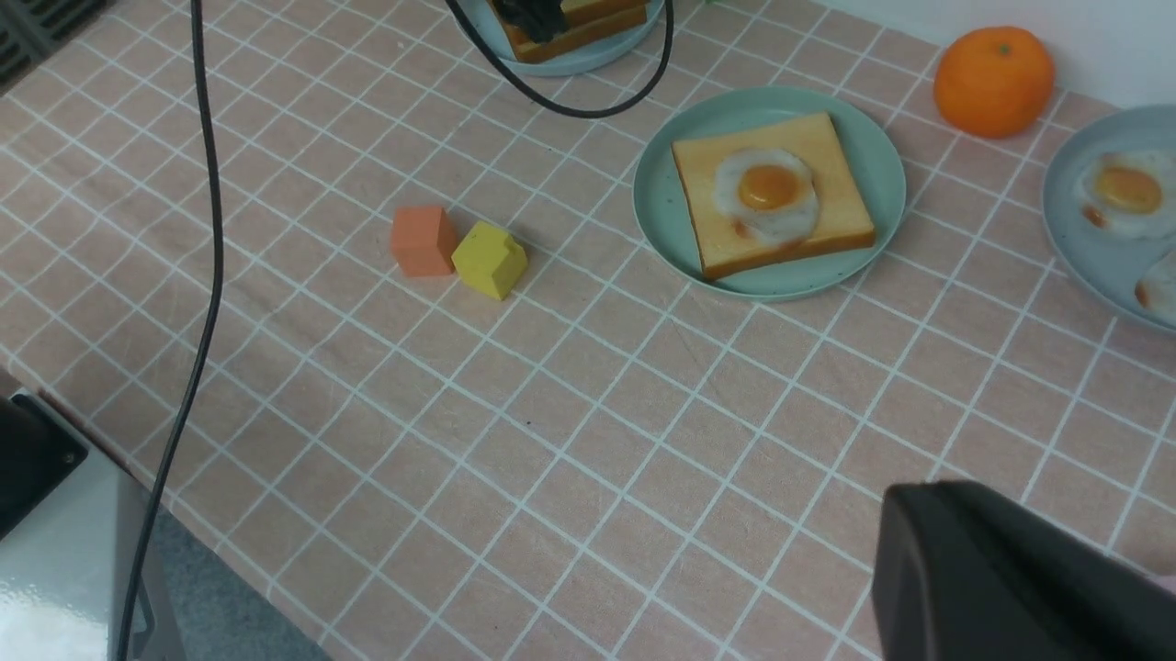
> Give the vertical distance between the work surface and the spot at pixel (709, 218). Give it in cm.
Its height is 2.6 cm.
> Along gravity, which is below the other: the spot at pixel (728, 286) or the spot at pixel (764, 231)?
It's the spot at pixel (728, 286).
